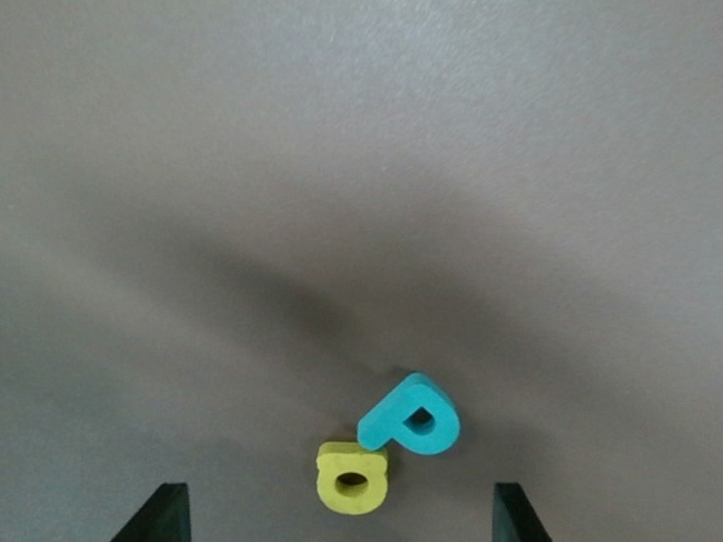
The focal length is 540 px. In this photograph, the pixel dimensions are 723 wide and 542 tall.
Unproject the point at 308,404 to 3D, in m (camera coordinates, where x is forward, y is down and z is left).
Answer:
(0.177, 0.045, 0.018)

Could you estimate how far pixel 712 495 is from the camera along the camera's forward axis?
0.18 metres

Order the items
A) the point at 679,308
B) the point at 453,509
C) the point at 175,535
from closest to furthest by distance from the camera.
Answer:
the point at 175,535
the point at 679,308
the point at 453,509

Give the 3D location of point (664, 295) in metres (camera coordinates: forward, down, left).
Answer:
(0.162, 0.008, -0.094)

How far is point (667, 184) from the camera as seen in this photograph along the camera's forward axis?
0.505 feet

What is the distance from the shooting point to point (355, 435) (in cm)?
17.8

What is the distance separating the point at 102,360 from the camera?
6.93 inches

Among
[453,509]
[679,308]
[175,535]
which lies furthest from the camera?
[453,509]

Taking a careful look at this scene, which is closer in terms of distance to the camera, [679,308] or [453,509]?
[679,308]

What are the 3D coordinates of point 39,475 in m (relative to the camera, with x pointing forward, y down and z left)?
(0.189, 0.073, 0.115)

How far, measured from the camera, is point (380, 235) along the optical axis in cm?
16.2

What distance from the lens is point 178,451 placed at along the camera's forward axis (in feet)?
0.60

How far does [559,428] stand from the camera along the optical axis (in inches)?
6.88

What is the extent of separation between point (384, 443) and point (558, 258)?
0.08 metres

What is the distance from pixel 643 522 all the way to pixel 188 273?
17.8 cm

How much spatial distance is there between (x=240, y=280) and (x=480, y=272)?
0.07 metres

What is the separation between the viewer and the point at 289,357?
0.567 ft

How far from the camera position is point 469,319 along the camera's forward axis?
0.547 feet

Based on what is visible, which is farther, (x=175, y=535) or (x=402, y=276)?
(x=402, y=276)

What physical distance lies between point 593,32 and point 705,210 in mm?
62

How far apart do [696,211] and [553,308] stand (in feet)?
0.16

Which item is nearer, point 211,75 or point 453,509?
point 211,75

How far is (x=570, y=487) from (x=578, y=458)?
0.01 m
